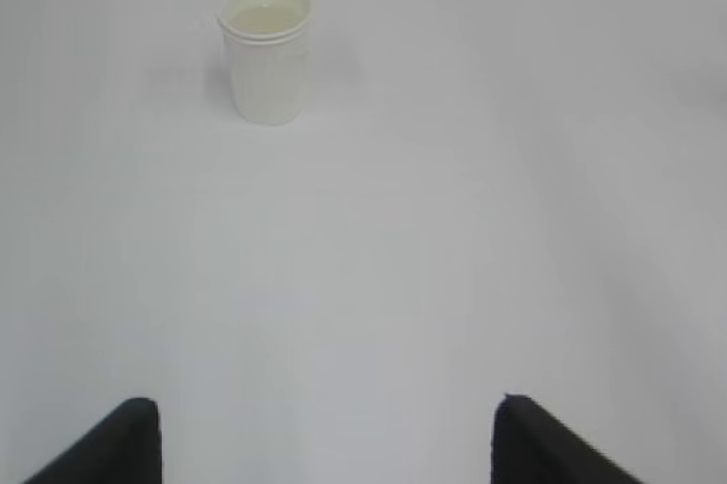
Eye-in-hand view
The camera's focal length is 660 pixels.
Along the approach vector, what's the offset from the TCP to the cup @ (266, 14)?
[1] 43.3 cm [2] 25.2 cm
1
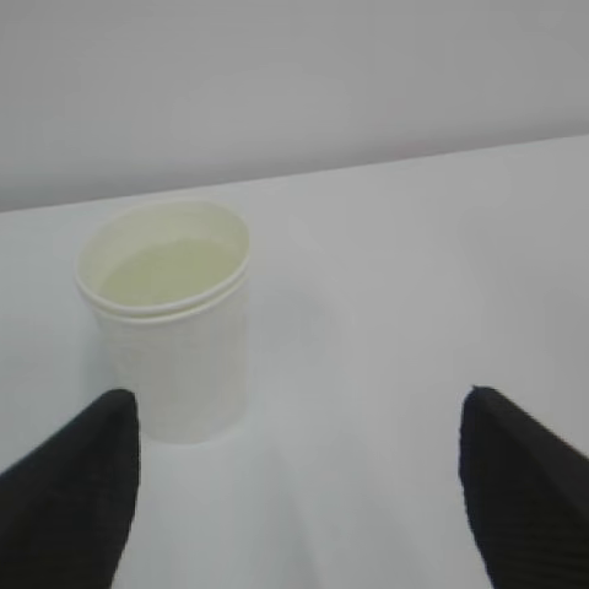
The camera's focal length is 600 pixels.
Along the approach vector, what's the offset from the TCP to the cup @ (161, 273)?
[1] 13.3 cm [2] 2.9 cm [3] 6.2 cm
1
